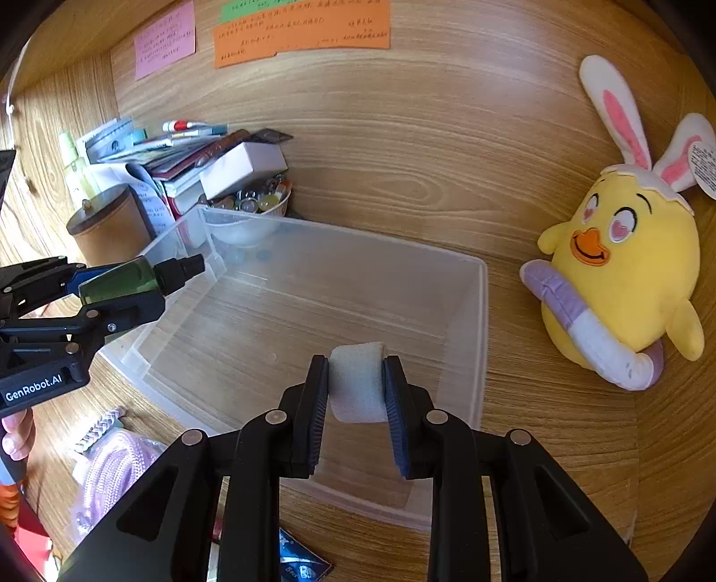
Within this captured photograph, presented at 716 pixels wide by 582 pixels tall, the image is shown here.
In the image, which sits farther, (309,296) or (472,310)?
(309,296)

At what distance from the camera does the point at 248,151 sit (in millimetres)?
228

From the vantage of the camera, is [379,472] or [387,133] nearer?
[379,472]

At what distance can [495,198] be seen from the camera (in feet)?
0.82

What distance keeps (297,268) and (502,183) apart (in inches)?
8.77

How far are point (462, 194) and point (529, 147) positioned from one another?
92 mm

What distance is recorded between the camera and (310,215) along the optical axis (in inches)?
13.23

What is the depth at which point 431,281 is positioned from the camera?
19.9 centimetres

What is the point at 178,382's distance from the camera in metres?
0.19

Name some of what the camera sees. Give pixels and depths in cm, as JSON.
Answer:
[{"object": "small white foam-like roll", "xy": [358, 381], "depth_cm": 11.4}, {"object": "wooden tabletop", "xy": [559, 448], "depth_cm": 14.3}]

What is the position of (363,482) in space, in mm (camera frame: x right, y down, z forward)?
(7, 115, 144)

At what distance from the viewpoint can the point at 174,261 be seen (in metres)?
0.16

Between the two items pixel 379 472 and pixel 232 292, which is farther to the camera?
pixel 232 292

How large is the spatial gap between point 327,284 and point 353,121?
169 mm

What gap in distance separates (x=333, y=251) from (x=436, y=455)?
0.563ft

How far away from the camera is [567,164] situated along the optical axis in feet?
0.62

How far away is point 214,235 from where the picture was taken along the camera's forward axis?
25.7 centimetres

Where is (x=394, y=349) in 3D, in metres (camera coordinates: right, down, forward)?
(0.033, 0.042, 0.213)
